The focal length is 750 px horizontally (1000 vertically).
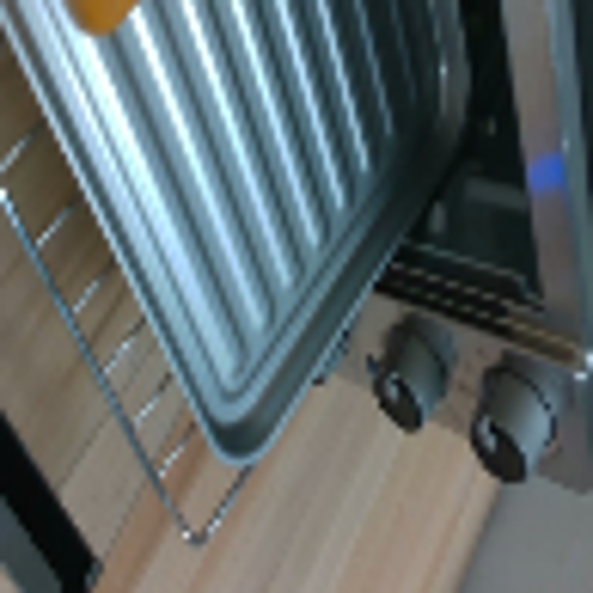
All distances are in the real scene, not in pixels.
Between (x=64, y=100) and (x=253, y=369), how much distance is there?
0.421 ft

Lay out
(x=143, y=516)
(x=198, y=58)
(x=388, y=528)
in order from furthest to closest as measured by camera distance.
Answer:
(x=388, y=528) > (x=143, y=516) > (x=198, y=58)

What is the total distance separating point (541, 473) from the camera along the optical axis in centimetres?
38.3

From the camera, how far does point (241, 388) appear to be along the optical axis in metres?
0.346

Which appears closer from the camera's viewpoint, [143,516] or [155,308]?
[155,308]

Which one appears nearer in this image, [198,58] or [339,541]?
[198,58]

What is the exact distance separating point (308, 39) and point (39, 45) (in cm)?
12.6

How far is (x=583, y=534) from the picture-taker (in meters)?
0.759

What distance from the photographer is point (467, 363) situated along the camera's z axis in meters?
0.383

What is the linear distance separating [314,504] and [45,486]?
0.247 metres

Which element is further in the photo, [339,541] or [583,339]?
[339,541]

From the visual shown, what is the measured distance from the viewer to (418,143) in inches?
15.91

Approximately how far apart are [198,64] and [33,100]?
0.314 ft

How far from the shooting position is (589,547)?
75.2 cm

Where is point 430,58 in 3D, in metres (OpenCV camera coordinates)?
(0.070, -0.094, 0.399)

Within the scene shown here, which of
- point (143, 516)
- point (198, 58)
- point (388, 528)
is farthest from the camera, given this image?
point (388, 528)

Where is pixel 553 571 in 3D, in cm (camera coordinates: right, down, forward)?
(25.4, 20.4, 75.0)

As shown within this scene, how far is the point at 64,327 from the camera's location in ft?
1.254

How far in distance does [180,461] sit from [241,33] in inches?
8.52

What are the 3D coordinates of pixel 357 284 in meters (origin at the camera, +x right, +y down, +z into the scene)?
(0.030, -0.005, 0.375)

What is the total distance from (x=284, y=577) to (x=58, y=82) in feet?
1.166

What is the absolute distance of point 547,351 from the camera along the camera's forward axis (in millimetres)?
342

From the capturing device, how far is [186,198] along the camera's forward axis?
30.9 cm
